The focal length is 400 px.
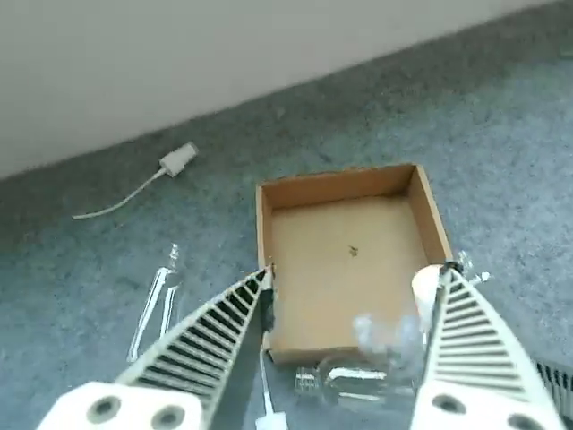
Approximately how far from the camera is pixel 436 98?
1.514 ft

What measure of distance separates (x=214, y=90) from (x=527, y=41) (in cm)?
38.6

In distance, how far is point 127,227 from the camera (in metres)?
0.42

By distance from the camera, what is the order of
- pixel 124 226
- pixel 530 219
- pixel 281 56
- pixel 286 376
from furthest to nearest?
1. pixel 281 56
2. pixel 124 226
3. pixel 530 219
4. pixel 286 376

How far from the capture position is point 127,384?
0.08m

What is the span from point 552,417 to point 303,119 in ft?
1.40

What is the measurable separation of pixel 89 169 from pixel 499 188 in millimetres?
439

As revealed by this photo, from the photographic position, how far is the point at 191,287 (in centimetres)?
37.4

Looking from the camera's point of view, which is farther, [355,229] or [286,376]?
[355,229]

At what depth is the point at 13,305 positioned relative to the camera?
0.39m

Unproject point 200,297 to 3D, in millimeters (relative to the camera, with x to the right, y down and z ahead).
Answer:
(-77, 75, 367)

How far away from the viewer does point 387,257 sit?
14.42 inches

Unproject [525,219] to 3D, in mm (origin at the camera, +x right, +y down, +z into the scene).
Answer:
(220, 5, 371)

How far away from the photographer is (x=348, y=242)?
0.38 metres

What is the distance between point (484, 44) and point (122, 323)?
51.7 centimetres

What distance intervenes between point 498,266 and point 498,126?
165 mm

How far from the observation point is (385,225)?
0.38 metres

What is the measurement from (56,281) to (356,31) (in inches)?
16.63

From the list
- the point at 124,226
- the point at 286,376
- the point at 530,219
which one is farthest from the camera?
the point at 124,226

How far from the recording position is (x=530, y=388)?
0.08 meters

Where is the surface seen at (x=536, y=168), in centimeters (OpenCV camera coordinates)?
(24.7, -4.5, 39.8)

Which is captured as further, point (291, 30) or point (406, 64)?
point (406, 64)
